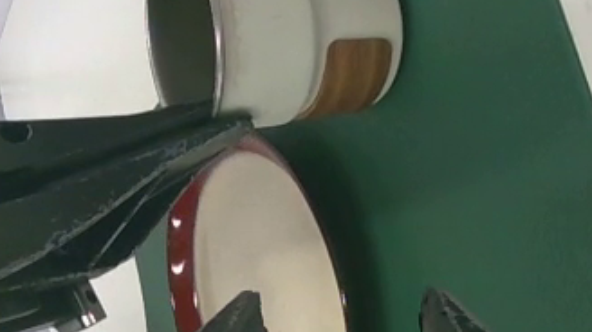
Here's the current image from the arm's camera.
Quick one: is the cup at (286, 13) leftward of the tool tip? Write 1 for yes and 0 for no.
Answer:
1
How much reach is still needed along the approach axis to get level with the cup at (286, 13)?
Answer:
It's 13.4 centimeters.
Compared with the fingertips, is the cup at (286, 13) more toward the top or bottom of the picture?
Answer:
The cup at (286, 13) is closer to the top edge than the fingertips.
